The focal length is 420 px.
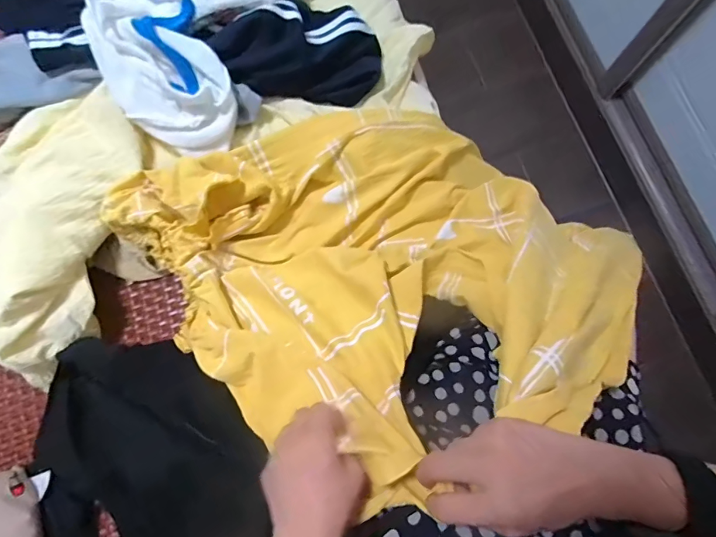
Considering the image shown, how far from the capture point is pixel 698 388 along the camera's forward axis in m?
1.00

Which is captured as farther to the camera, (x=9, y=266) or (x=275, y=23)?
(x=275, y=23)

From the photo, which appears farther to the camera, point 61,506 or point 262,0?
point 262,0

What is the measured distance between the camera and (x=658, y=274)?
1.04 metres

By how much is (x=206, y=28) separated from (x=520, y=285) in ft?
1.62

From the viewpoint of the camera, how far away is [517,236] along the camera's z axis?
1.726 feet

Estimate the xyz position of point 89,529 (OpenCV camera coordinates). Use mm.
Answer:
(-313, 304, 487)

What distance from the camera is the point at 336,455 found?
36.8cm

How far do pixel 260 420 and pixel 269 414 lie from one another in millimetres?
16

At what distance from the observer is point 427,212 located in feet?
1.86

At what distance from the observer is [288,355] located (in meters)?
0.45

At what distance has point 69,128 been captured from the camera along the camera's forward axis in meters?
0.54

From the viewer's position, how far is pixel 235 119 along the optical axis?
0.53 meters

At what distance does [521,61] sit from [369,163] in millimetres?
1068

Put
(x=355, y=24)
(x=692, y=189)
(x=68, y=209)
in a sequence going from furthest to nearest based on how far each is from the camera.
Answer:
1. (x=692, y=189)
2. (x=355, y=24)
3. (x=68, y=209)

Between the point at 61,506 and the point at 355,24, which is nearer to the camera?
the point at 61,506

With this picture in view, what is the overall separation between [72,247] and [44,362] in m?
0.13

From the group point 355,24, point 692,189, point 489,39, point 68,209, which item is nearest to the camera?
point 68,209

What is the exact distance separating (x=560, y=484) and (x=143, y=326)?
0.50 metres

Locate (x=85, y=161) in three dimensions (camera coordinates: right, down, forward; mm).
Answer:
(-339, -133, 528)

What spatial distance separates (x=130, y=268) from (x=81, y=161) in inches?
5.61

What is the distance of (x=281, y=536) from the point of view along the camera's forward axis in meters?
0.34

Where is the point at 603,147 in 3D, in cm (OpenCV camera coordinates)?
(66.0, -32.4, 112.2)
